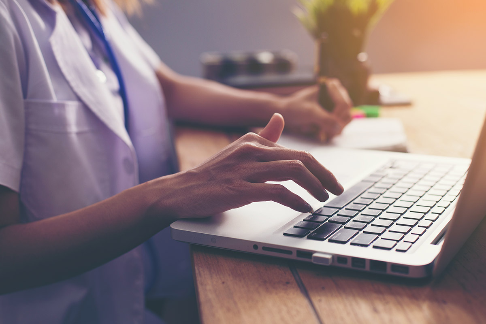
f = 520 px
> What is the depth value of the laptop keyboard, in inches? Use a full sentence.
From the lens, the laptop keyboard is about 18.5 in away.
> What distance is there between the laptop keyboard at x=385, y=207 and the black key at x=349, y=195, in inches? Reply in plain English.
Straight-line distance, the laptop keyboard at x=385, y=207 to the black key at x=349, y=195: 1.7 in.
